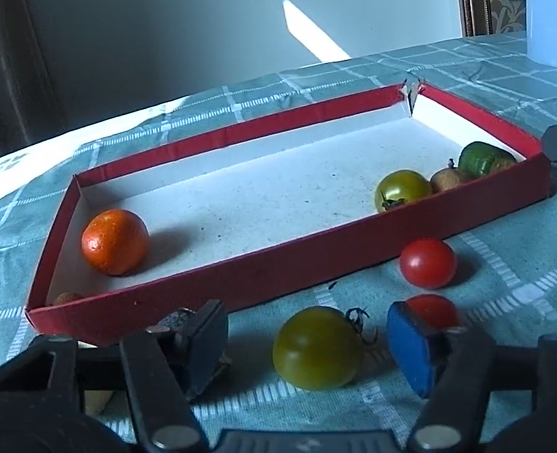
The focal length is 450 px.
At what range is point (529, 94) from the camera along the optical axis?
0.409m

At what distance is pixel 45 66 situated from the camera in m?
1.179

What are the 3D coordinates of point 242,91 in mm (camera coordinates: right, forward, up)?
(-53, 627, 195)

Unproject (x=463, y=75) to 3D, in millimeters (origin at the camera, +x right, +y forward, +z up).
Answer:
(230, 500, 187)

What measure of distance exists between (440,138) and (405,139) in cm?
3.0

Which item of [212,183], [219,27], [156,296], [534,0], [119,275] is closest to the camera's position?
[156,296]

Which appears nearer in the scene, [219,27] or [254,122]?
[254,122]

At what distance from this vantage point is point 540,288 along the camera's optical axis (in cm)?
18.5

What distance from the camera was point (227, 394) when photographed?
177 mm

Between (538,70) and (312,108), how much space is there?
346 millimetres

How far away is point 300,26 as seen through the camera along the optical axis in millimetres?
1105

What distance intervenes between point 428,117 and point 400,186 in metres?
0.167

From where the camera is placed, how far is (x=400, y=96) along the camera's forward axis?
391mm

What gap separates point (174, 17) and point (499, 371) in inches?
48.76

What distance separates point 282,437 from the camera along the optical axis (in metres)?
0.062

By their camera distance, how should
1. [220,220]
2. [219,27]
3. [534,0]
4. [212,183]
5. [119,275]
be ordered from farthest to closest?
[219,27], [534,0], [212,183], [220,220], [119,275]

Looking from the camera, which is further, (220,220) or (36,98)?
(36,98)

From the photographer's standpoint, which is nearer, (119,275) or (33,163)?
(119,275)

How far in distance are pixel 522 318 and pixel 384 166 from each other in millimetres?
179

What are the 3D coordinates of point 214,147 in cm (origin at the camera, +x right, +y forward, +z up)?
(-5.5, 37.0, 6.6)

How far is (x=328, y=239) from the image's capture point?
21.1 cm

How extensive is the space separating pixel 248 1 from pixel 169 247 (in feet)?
3.292

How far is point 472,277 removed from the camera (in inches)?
8.07
